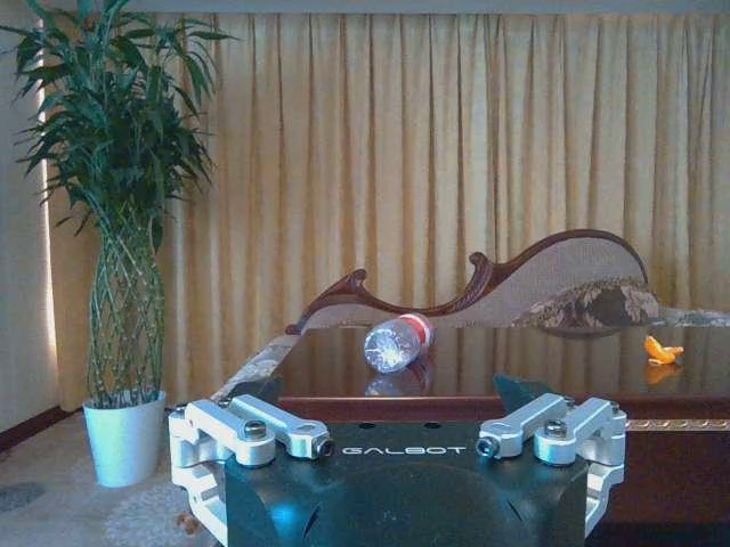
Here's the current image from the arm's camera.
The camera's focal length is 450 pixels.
- How much is the width of the bottle at (394,342) in cm? Return JSON.
- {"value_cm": 6.1}
